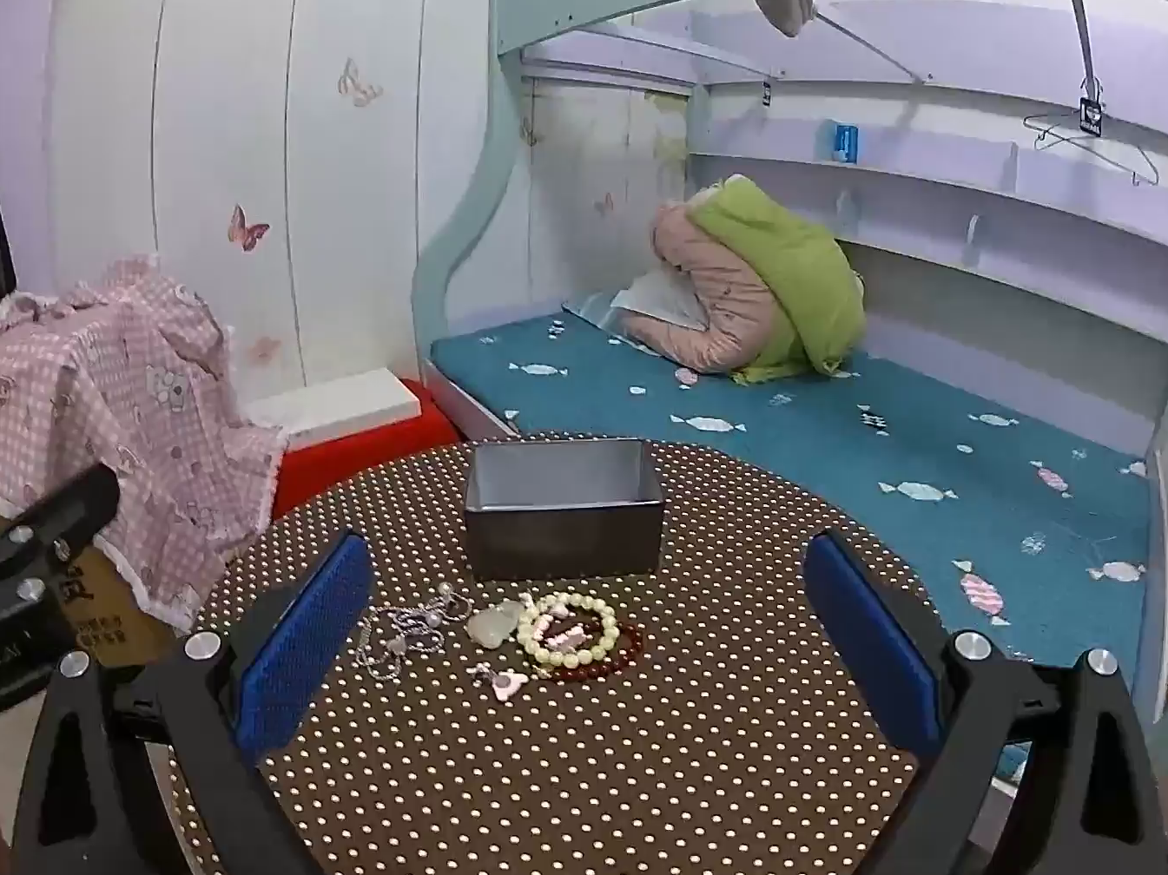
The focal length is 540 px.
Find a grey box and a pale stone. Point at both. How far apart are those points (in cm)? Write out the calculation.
Grey box: pixel (565, 509), depth ≈ 36.3 cm
Pale stone: pixel (494, 623), depth ≈ 33.6 cm
Difference in the image plane ≈ 9.1 cm
Depth difference = 36.3 - 33.6 = 2.7 cm
Distance = √(difference in the image plane² + depth difference²) = √(9.1² + 2.7²) = 9.5 cm
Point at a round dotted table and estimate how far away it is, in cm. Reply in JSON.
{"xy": [590, 791], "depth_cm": 22.7}
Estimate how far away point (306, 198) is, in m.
1.305
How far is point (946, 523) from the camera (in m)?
0.828
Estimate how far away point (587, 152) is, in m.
1.788
